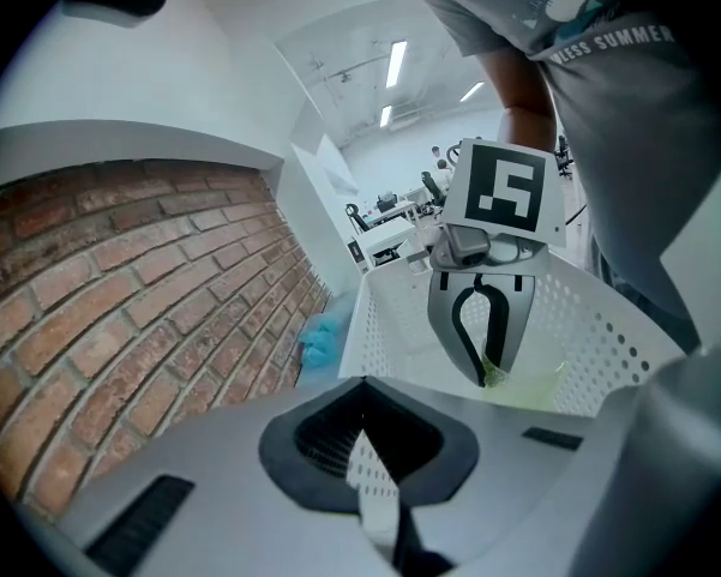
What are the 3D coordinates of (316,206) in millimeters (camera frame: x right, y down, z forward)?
(-199, -366, 758)

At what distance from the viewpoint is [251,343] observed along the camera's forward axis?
39.3 cm

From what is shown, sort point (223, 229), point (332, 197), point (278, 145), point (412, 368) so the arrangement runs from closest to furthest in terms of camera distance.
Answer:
point (412, 368) → point (223, 229) → point (278, 145) → point (332, 197)

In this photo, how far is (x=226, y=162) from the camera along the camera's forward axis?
0.424 metres

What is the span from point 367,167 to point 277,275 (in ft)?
17.534

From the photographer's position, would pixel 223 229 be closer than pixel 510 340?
No

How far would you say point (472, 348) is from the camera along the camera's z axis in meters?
0.140

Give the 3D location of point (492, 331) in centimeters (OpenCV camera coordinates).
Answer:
(11.8, 3.8, 13.7)

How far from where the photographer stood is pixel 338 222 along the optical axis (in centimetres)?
86.9

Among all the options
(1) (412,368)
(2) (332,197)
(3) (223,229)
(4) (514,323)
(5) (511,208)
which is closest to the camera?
(5) (511,208)

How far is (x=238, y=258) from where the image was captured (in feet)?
1.476

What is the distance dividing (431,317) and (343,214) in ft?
3.403

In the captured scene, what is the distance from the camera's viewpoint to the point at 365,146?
446.9 centimetres

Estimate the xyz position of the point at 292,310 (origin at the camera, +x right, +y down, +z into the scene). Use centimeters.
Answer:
(-23.7, 7.5, 60.1)

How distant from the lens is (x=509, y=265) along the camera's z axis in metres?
0.120

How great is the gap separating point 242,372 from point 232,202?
51.1cm

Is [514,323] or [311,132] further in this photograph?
[311,132]

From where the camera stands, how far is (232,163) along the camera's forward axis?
1.484 feet

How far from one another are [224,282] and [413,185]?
5469 mm

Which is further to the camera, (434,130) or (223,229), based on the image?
(434,130)

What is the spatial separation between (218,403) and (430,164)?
5.937 m

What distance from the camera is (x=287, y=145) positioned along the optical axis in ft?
2.068

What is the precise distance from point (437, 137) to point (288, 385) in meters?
6.377
